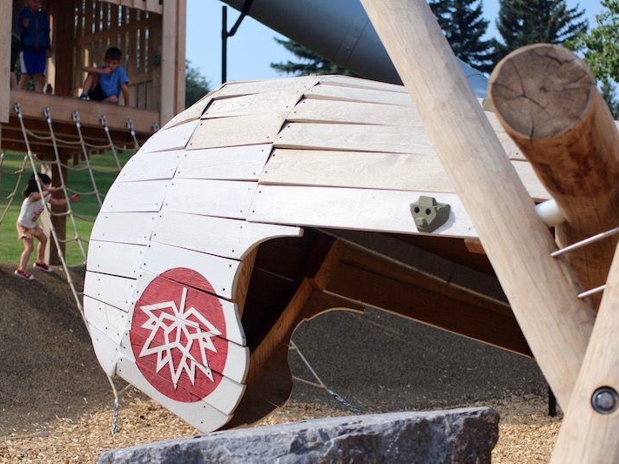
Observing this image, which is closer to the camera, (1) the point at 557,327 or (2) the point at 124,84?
(1) the point at 557,327

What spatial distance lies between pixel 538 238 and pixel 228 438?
1141 millimetres

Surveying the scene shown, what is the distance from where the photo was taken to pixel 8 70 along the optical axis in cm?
763

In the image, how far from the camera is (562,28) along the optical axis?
93.0 ft

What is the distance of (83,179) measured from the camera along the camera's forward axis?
25.8 meters

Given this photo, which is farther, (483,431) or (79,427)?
(79,427)

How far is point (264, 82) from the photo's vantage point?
4.25m

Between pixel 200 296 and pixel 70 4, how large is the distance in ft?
24.3

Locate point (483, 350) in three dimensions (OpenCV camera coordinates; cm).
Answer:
(202, 137, 903)

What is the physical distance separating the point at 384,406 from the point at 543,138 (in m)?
5.80

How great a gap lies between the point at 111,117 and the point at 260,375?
4491 millimetres

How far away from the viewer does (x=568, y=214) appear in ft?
7.06

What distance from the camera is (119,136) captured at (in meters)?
8.83

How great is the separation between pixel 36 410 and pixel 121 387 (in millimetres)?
1012

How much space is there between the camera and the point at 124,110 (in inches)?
329

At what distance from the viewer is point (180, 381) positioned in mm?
3855

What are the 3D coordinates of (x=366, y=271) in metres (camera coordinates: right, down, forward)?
(0.36, 0.25, 4.91)

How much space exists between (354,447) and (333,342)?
6.28 metres

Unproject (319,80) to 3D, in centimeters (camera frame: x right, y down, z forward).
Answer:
(5, -77, 396)

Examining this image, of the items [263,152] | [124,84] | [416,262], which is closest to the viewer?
[263,152]

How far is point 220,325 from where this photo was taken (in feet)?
11.8

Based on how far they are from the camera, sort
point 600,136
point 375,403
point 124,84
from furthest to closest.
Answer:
1. point 124,84
2. point 375,403
3. point 600,136

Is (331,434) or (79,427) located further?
(79,427)
